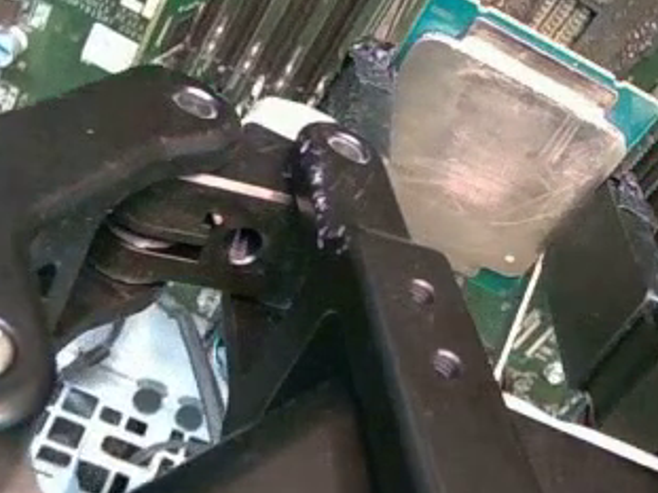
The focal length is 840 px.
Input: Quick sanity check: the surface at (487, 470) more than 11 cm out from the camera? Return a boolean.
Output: False
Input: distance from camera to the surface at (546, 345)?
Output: 27.3 cm
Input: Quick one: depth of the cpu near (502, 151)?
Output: 14.3 cm
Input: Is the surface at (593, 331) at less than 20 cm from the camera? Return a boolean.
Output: True
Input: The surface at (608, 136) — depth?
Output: 13.8 cm
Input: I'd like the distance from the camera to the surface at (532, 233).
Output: 15.3 cm
